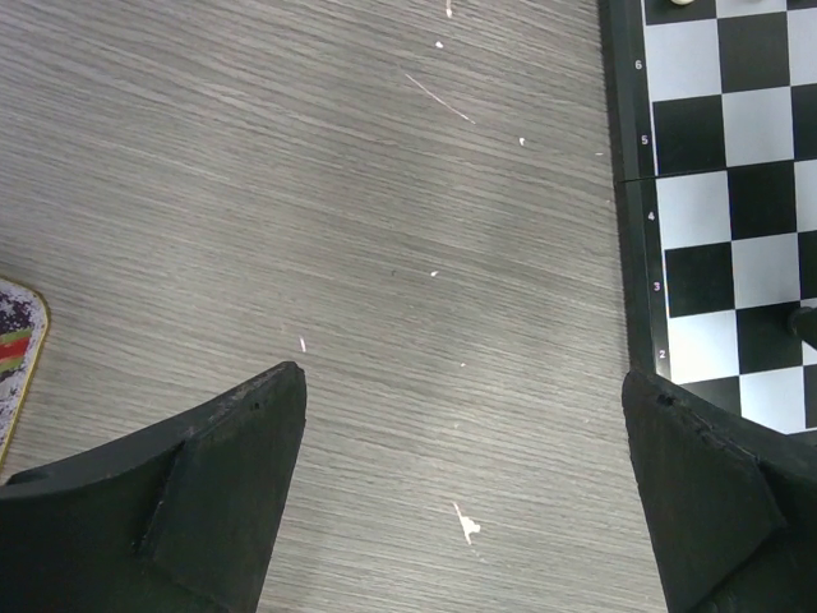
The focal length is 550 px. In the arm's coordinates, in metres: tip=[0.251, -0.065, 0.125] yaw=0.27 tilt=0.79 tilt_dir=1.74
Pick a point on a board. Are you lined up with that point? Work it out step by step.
Board: pixel (804, 111)
Where the gripper would land, going straight down: (444, 325)
Gap right in the picture ≈ 0.159 m
Gap up in the picture ≈ 0.097 m
Picture right, in the arm's axes = (cos(yaw), sin(yaw)) = (cos(0.27), sin(0.27)) = (0.964, 0.267)
Picture up, in the arm's axes = (-sin(yaw), cos(yaw)) = (-0.267, 0.964)
Move = gap right * picture right + gap up * picture up = 0.159 * (0.964, 0.267) + 0.097 * (-0.267, 0.964) = (0.127, 0.136) m
Target = tip + move = (0.251, -0.065) + (0.127, 0.136) = (0.378, 0.071) m
Distance to move = sqrt(0.127^2 + 0.136^2) = 0.186 m
Lined up (within 0.02 m)? 0.186 >= 0.02, so no
